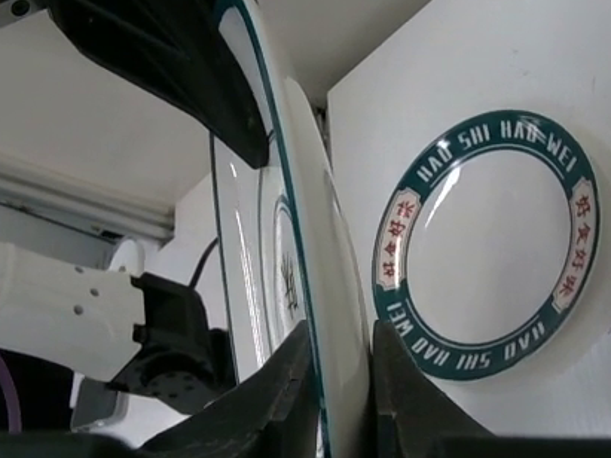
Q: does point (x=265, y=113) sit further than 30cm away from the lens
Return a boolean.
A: false
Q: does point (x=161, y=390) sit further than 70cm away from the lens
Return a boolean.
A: false
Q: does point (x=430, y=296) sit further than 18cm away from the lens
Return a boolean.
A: true
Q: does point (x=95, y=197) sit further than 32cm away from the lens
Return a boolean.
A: true
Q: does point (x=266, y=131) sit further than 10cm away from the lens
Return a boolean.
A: true
